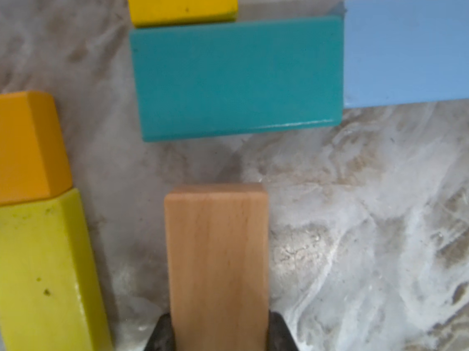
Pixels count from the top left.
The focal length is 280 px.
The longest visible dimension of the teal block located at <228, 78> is 59 mm.
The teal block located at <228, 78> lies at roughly 79 mm from the camera.
